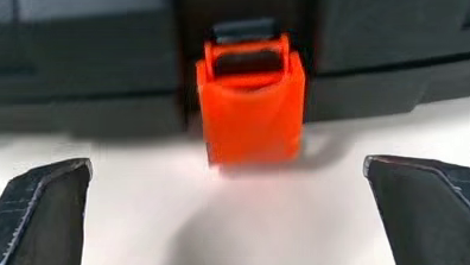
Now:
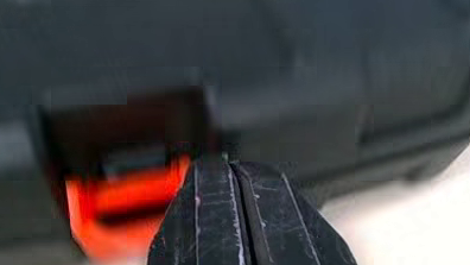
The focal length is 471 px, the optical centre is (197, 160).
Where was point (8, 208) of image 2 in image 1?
[135, 57]
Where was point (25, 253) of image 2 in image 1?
[142, 107]
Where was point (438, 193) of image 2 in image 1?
out of view
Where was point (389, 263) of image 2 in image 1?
out of view
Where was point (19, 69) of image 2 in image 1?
out of view
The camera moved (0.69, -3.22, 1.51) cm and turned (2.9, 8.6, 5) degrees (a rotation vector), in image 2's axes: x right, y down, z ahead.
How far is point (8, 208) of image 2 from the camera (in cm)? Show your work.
Match in image 1: (135, 57)
Lens distortion: small
Corrected for the turn = (135, 57) rotated by (-2.9, -8.6, -5) degrees = (54, 88)
Shift in y = 88 − 208 = -120 px
Pixels from centre = 88 − 160 = -72 px
Depth = (focal length × move down − pixels from centre × move ahead) ÷ shift = (471 × (-3.22) − (-72) × 1.51) ÷ (-120) = (-1516.62 − (-108.72)) ÷ (-120) = -1407.9 ÷ (-120) = 11.7 cm
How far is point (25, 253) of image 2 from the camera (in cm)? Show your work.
Match in image 1: (142, 107)
Lens distortion: small
Corrected for the turn = (142, 107) rotated by (-2.9, -8.6, -5) degrees = (65, 138)
Shift in y = 138 − 253 = -115 px
Pixels from centre = 138 − 160 = -22 px
Depth = (focal length × move down − pixels from centre × move ahead) ÷ shift = (471 × (-3.22) − (-22) × 1.51) ÷ (-115) = (-1516.62 − (-33.22)) ÷ (-115) = -1483.4 ÷ (-115) = 12.9 cm
